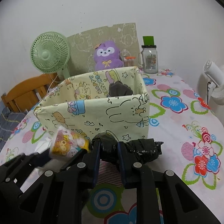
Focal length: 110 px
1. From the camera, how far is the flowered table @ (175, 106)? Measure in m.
0.24 m
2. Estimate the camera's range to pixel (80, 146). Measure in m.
0.16 m
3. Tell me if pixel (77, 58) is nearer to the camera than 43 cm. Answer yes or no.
no
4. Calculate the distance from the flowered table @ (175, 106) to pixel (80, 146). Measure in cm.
24 cm
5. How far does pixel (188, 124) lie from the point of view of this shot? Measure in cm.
19 cm
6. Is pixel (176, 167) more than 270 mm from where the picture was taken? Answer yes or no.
no
